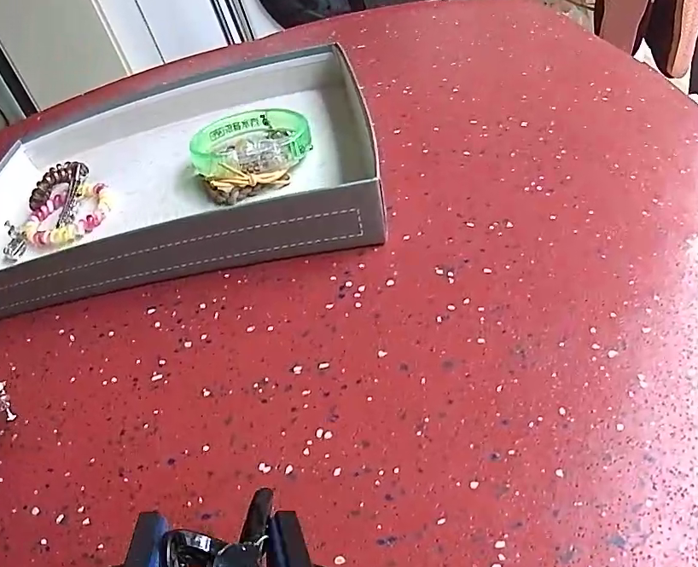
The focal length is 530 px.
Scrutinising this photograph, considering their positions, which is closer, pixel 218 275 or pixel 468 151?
pixel 218 275

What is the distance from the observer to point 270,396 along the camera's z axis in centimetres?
19.5

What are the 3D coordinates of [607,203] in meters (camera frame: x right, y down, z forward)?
(0.140, -0.048, 0.256)

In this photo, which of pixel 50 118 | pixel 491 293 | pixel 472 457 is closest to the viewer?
pixel 472 457

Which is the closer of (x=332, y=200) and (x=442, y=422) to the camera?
(x=442, y=422)

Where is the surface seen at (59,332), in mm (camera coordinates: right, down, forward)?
(-150, 22, 244)

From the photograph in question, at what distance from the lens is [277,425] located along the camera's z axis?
0.186 m

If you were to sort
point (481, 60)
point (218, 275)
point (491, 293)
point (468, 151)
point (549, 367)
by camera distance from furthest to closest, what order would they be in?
1. point (481, 60)
2. point (468, 151)
3. point (218, 275)
4. point (491, 293)
5. point (549, 367)

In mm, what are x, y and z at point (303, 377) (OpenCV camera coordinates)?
(-18, 36, 201)

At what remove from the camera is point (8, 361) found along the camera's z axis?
0.235 meters

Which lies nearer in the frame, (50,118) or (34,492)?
(34,492)

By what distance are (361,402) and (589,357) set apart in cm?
9.3

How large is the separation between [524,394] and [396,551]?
74 millimetres

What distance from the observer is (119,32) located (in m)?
1.046

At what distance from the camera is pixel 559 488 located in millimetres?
155

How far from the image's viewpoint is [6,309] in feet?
0.838

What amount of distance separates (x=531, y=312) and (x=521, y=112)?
18.6cm

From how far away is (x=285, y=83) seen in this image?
39.4cm

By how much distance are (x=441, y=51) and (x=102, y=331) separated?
1.213 ft

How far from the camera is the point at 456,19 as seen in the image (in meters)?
0.503

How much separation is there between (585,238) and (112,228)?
10.40 inches

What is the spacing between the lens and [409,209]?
0.884 ft

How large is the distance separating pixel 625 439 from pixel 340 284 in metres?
0.136
